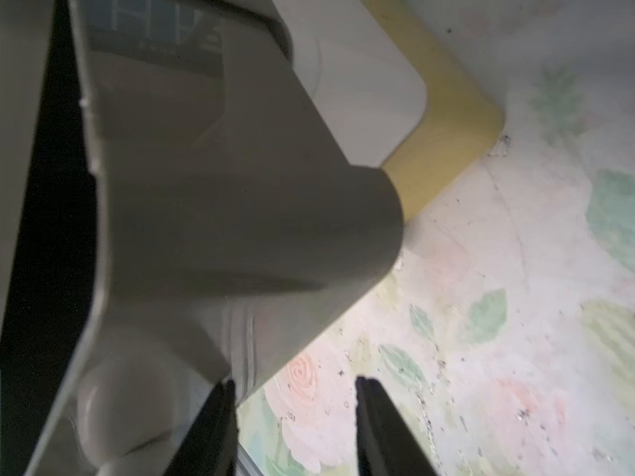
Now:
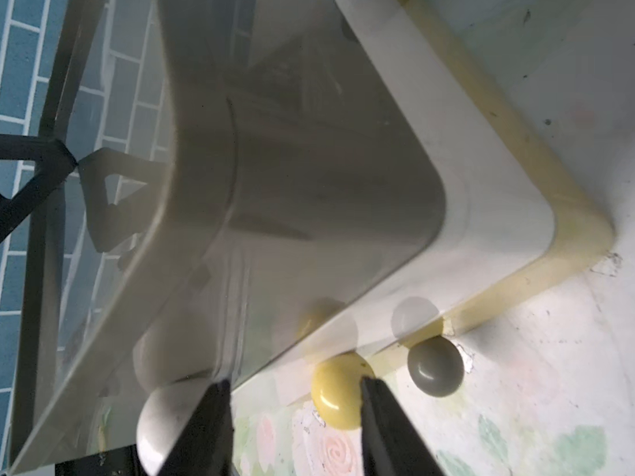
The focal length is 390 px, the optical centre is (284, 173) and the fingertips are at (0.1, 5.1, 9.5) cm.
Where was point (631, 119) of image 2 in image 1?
[512, 13]
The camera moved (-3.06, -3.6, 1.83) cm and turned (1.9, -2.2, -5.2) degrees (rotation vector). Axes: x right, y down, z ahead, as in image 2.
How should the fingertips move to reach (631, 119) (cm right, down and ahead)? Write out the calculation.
Match in image 1: (512, 13)
Lens distortion: small
With the camera's turn undone = (512, 13) rotated by (-1.9, 2.2, 5.2) degrees = (543, 46)
Shift in x = 543 - 631 = -88 px
Pixels from centre = 543 - 284 = 259 px
Depth = (focal length * move right - pixels from centre * move ahead) / shift = (390 * (-3.06) - 259 * 1.83) / (-88) = (-1193.4 - 473.97) / (-88) = -1667.37 / (-88) = 18.9 cm
Right of the camera = (x - centre x) * depth / focal length = (631 - 284) * 18.9 / 390 = 16.8 cm
Down from the camera = (y - centre y) * depth / focal length = (119 - 173) * 18.9 / 390 = -2.6 cm
Offset = (right, down, depth) - fingertips = (16.8, -2.6, 18.9) - (0.1, 5.1, 9.5) = (16.7, -7.7, 9.4) cm
Between the fingers? no
